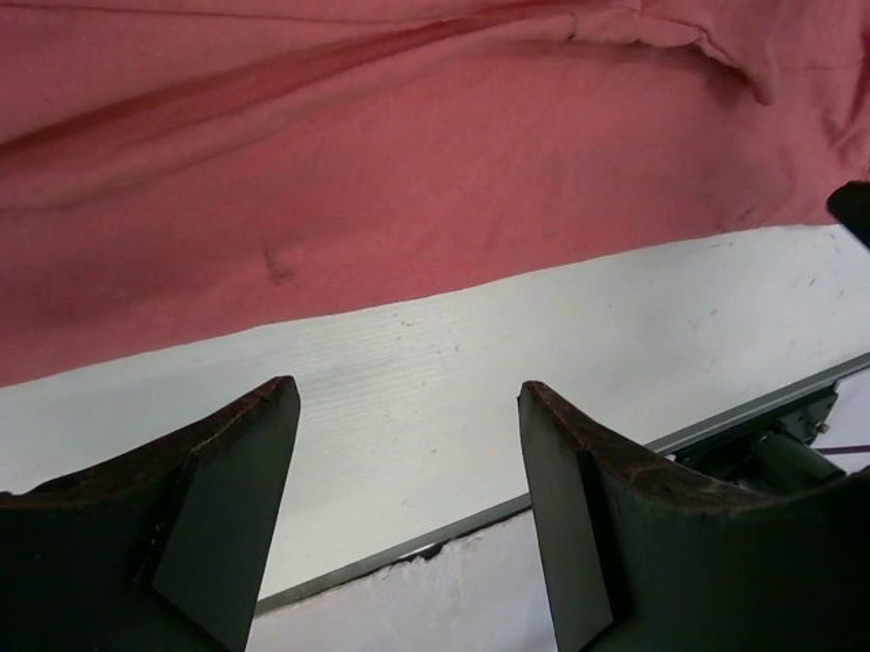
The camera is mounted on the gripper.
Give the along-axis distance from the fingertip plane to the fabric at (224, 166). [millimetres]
Close to 65 millimetres.
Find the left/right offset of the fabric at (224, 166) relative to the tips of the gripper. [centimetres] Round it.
6 centimetres left, roughly.
